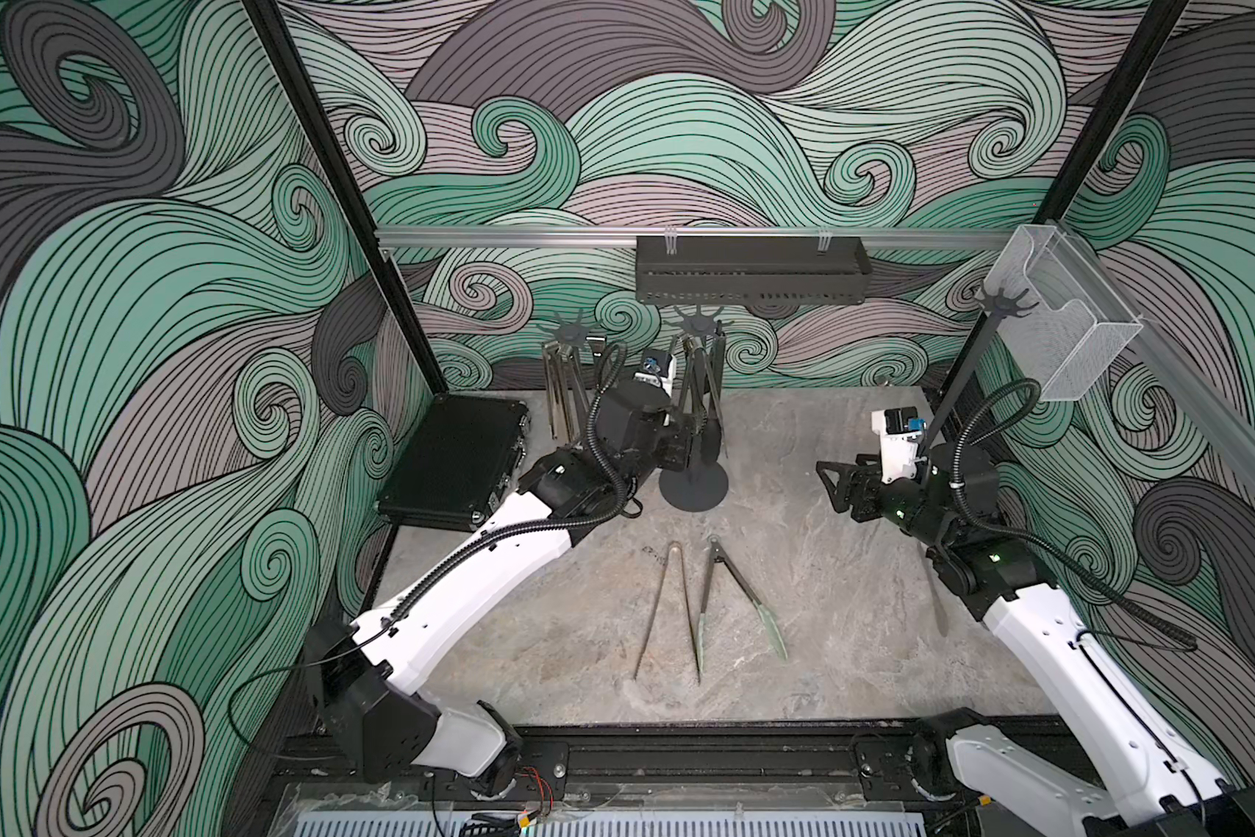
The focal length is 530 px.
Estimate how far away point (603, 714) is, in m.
0.804
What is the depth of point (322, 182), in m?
0.864
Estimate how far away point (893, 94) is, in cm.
81.9
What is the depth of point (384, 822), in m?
0.714
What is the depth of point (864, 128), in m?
0.850
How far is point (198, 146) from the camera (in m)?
0.637
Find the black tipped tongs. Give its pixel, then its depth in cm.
(712, 431), 86.5 cm
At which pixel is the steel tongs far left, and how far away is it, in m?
(558, 354), 0.733 m
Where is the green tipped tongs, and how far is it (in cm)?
(715, 551), 96.0 cm
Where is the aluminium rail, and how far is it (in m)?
(390, 240), 0.965 m
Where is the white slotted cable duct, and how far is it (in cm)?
(539, 833), 70.7 cm
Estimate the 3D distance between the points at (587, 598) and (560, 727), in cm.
19.9
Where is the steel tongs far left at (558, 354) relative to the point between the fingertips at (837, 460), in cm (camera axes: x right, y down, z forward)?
-39.2, -14.6, -2.7
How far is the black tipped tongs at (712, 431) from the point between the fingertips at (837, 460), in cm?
20.4
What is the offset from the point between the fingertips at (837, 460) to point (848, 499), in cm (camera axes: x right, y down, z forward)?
-1.1, 4.6, -8.0
